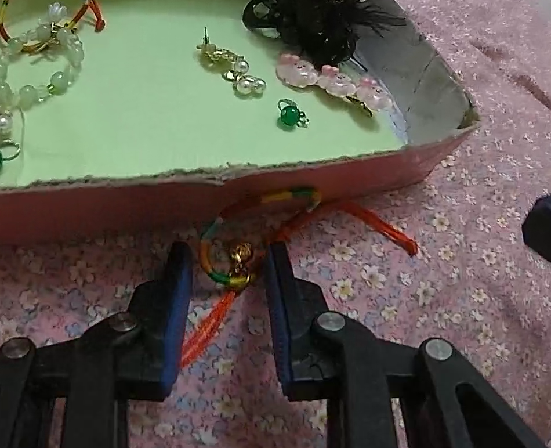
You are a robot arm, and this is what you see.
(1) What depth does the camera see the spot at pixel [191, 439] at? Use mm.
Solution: 99 millimetres
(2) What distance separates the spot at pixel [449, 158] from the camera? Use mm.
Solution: 206 millimetres
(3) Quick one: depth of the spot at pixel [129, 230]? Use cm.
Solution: 11.2 centimetres
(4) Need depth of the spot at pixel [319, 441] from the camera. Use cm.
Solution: 11.1 centimetres
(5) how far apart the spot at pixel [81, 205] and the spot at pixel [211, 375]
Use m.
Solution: 0.069 metres
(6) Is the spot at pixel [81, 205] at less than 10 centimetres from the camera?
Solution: yep
